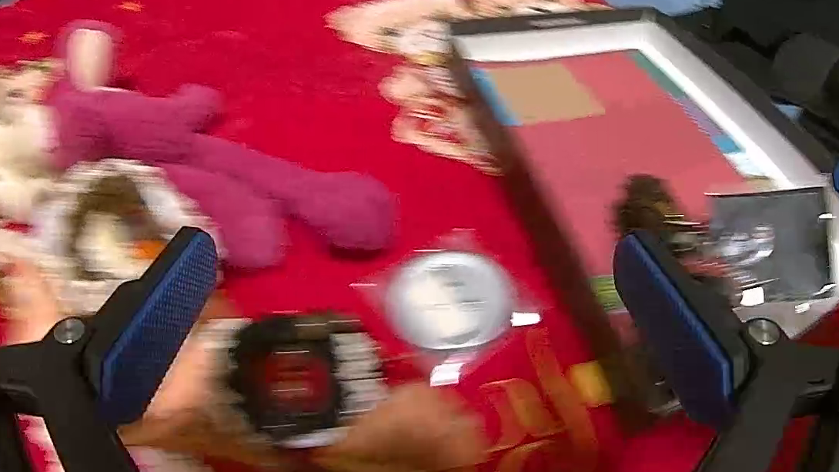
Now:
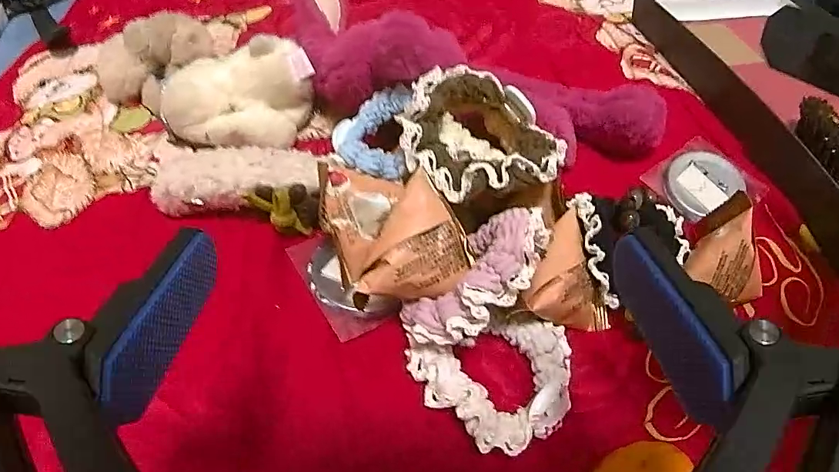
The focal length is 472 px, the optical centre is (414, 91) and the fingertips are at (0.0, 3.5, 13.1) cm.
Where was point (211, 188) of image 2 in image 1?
out of view
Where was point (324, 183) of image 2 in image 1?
[2, 272]
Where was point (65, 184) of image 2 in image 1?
out of view
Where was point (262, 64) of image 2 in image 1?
[14, 134]
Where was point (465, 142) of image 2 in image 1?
[102, 249]
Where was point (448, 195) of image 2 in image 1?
[64, 309]
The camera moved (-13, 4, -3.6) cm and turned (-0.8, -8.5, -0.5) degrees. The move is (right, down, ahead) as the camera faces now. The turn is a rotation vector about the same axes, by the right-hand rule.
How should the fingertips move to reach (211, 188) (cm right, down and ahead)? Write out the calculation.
In image 1: out of view, so can't triangulate
Estimated depth ~ 22.4 cm
Right of the camera ~ -10.5 cm
Down from the camera ~ 5.0 cm
Offset = (right, down, depth) - fingertips = (-10.5, 5.0, 22.4) - (0.0, 3.5, 13.1) = (-10.5, 1.5, 9.3) cm
Between the fingers? no
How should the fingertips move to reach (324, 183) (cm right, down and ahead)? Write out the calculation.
In image 1: (2, 272)
Lens distortion: too large to triangulate
Estimated depth ~ 20.8 cm
Right of the camera ~ -4.1 cm
Down from the camera ~ 4.2 cm
Offset = (right, down, depth) - fingertips = (-4.1, 4.2, 20.8) - (0.0, 3.5, 13.1) = (-4.1, 0.7, 7.7) cm
Between the fingers? no
